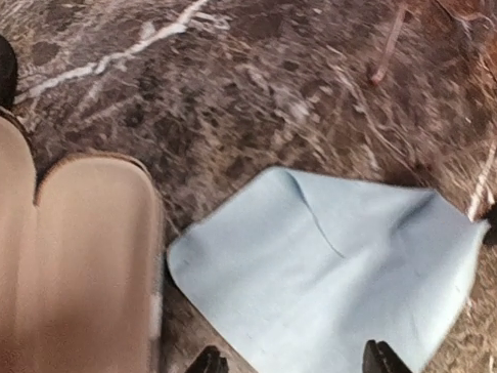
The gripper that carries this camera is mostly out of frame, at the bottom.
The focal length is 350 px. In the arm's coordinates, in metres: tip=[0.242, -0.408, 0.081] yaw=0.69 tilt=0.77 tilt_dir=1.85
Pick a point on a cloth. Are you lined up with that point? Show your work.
Cloth: pixel (310, 266)
Spot straight below the gripper: (244, 326)
Offset right in the image ≈ 0.034 m
Offset up in the image ≈ 0.029 m
Image right, in the arm's axes = (cos(yaw), sin(yaw)) = (cos(0.69), sin(0.69)) = (0.771, 0.637)
Image up, in the arm's axes = (-sin(yaw), cos(yaw)) = (-0.637, 0.771)
Move = offset right * image right + offset up * image up = 0.034 * (0.771, 0.637) + 0.029 * (-0.637, 0.771) = (0.008, 0.044) m
Target = tip + move = (0.242, -0.408) + (0.008, 0.044) = (0.250, -0.364) m
Length of the move = sqrt(0.008^2 + 0.044^2) = 0.045 m
Lined up (within 0.02 m)? 0.045 >= 0.02, so no
